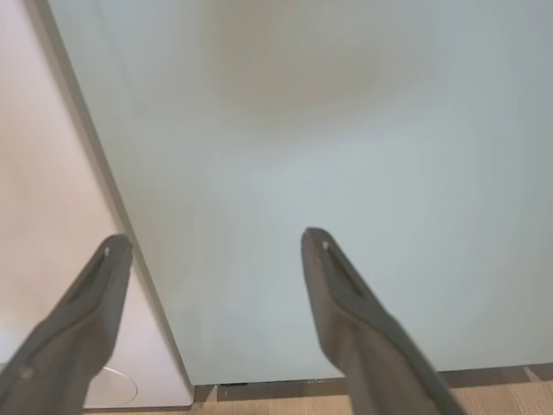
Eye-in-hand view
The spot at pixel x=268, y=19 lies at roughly 0.220m from the camera.
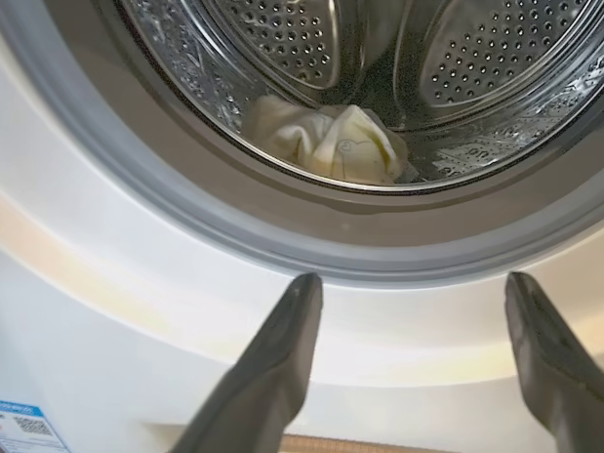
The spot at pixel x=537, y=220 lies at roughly 0.234m from the camera.
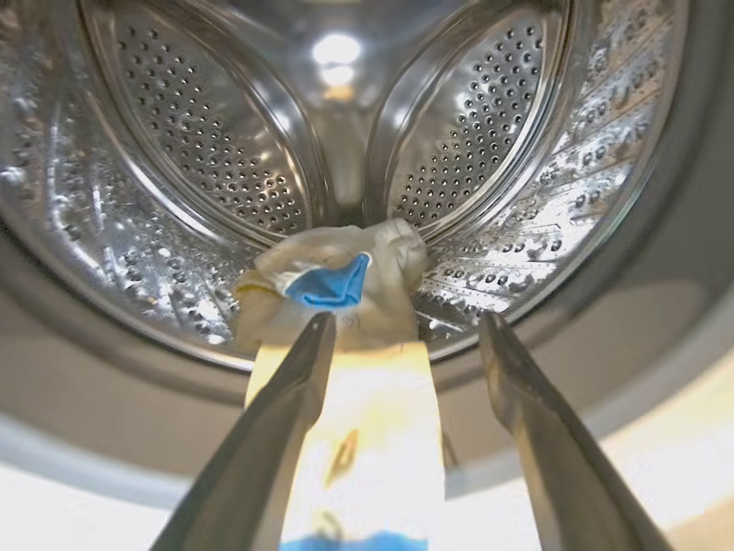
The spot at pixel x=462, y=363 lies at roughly 0.205m from the camera.
